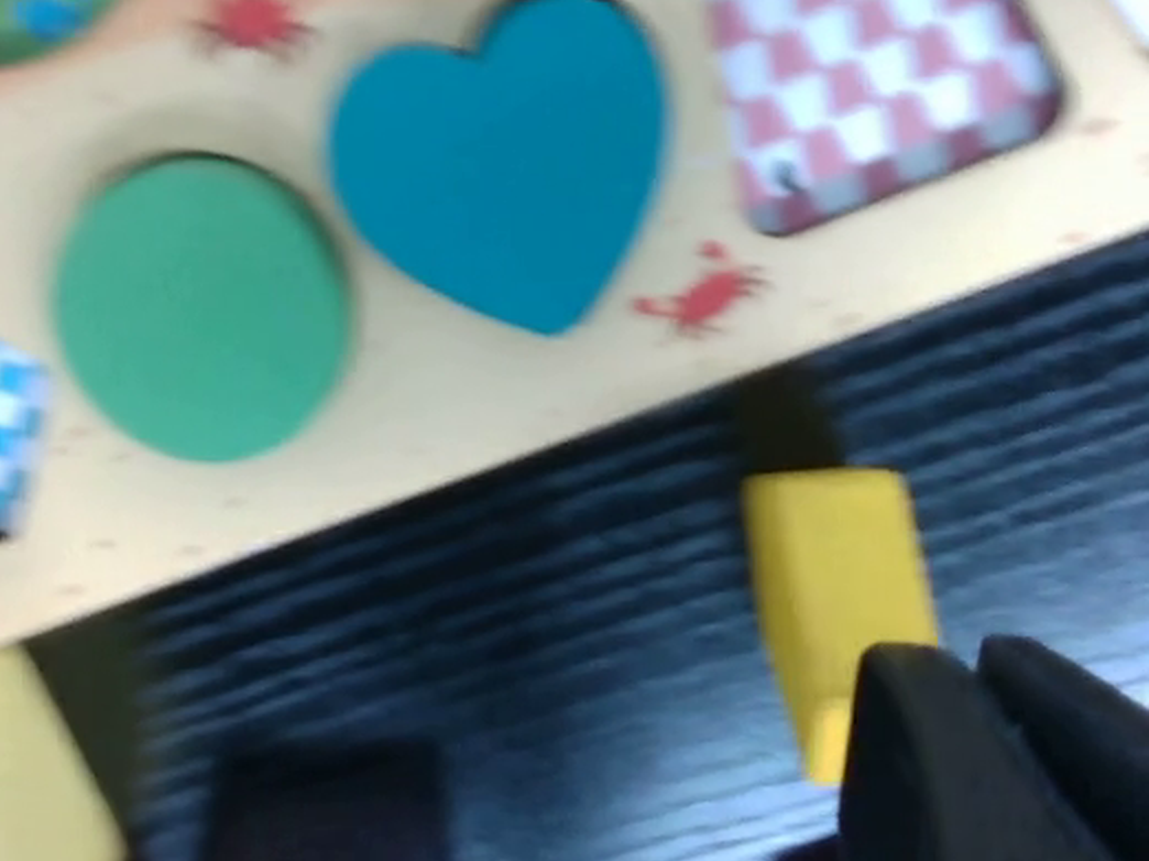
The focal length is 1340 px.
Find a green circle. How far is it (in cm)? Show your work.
Location: (199, 309)
Edges: (202, 157), (202, 459)
Size in the image = 459 - 157 = 302 px
Real size ≈ 3.4 cm
Depth = focal length × real size / size in the image = 1340 × 3.4 / 302 = 15.1 cm
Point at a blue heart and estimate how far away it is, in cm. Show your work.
Location: (505, 150)
Edges: (368, 66), (645, 205)
Size in the image = √((645 - 368)² + (205 - 66)²) = 310 px
Real size ≈ 3.2 cm
Depth = focal length × real size / size in the image = 1340 × 3.2 / 310 = 13.8 cm
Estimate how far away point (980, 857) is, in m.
0.081
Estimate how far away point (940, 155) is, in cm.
14.4
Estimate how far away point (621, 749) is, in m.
0.174
